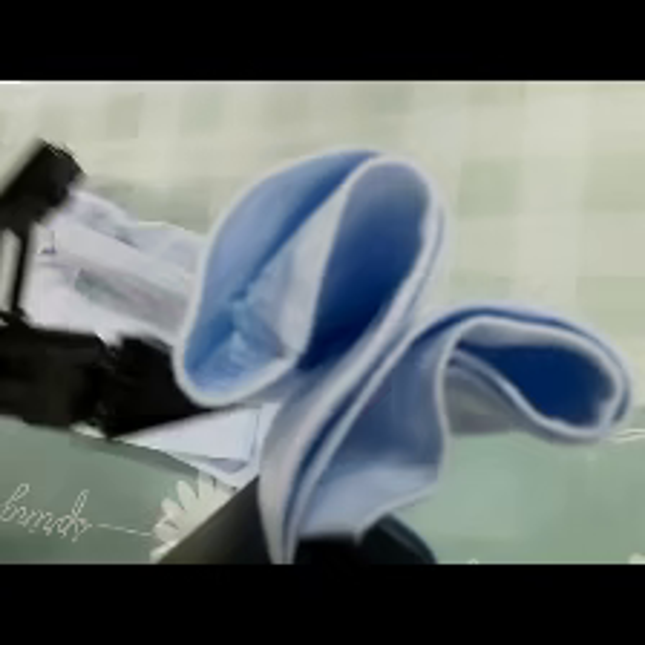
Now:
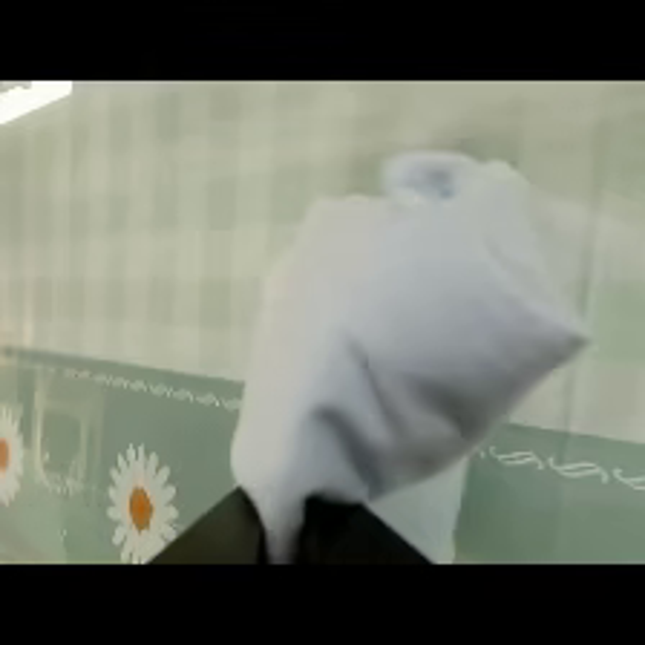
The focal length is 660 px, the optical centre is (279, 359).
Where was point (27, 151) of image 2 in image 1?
out of view
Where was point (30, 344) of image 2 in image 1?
out of view
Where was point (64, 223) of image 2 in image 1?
out of view
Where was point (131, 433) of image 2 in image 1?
out of view
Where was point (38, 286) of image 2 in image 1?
out of view
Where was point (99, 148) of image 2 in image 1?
out of view
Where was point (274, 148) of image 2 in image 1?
[112, 146]
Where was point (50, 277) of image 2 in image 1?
out of view
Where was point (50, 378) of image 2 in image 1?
out of view
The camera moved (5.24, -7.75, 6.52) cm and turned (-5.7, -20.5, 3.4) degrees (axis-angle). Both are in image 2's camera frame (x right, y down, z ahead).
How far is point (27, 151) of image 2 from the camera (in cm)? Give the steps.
In image 1: out of view, so can't triangulate
Estimated depth ≈ 78.7 cm
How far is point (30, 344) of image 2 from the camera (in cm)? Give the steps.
In image 1: out of view, so can't triangulate
Estimated depth ≈ 78.4 cm
